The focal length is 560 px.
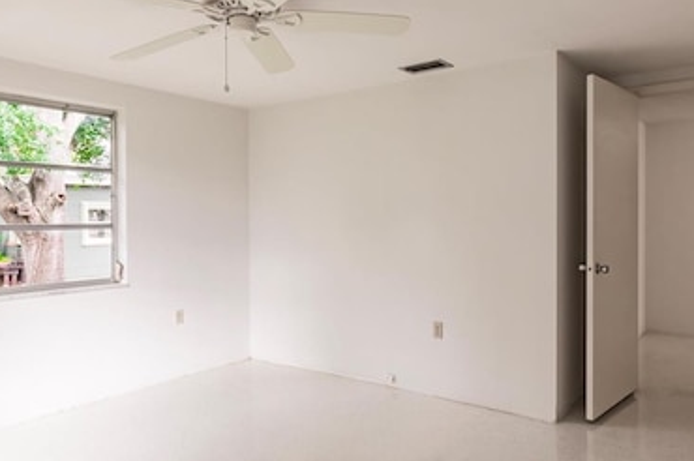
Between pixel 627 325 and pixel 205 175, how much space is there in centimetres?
327

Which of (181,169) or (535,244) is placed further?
(181,169)

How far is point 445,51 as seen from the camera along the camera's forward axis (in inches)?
128

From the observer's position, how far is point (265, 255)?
4.80 m

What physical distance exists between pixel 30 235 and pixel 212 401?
5.22 ft

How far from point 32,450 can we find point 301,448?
55.8 inches

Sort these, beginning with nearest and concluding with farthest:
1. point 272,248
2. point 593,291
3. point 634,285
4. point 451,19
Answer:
point 451,19
point 593,291
point 634,285
point 272,248

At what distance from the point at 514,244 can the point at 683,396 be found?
5.45 feet

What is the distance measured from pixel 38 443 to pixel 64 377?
0.59m

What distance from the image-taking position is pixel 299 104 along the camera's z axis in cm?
453

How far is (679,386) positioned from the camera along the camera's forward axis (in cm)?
402

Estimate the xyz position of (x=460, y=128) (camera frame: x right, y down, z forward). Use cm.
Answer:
(74, -66, 365)

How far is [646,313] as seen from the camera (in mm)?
5985

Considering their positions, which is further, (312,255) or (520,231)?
(312,255)

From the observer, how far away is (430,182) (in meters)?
3.81

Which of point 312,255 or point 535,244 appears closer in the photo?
point 535,244

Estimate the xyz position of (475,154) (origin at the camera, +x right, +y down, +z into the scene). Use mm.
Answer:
(822, -486, 3601)

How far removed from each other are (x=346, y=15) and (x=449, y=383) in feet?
8.59

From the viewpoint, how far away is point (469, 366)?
3.66 m

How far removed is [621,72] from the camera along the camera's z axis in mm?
3746

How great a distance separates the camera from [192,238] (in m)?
4.40

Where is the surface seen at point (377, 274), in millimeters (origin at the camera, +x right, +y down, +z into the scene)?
(227, 321, 4113)

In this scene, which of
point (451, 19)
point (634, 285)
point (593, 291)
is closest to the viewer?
point (451, 19)
